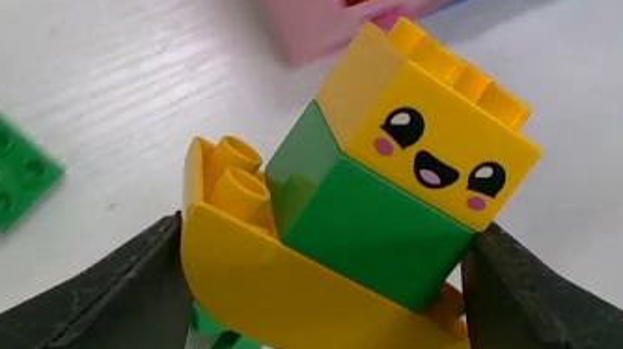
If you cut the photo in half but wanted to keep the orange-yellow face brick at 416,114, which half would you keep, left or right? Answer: right
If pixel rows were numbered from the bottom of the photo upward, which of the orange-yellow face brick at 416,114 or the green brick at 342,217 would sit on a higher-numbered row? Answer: the orange-yellow face brick
